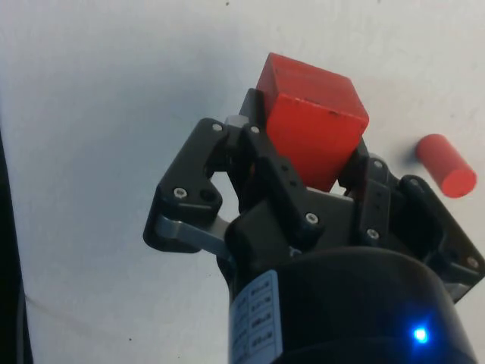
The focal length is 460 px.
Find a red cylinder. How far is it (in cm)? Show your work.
Location: (455, 177)
Edge pixels: (432, 175), (459, 155)
Size in the image = √((459 - 432)² + (175 - 155)²) = 34 px
True size ≈ 2.7 cm
Distance = focal length · true size / size in the image = 460 · 2.7 / 34 = 36.5 cm
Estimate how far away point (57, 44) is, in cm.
36.9
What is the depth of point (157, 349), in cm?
58.2
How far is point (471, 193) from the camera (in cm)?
45.2
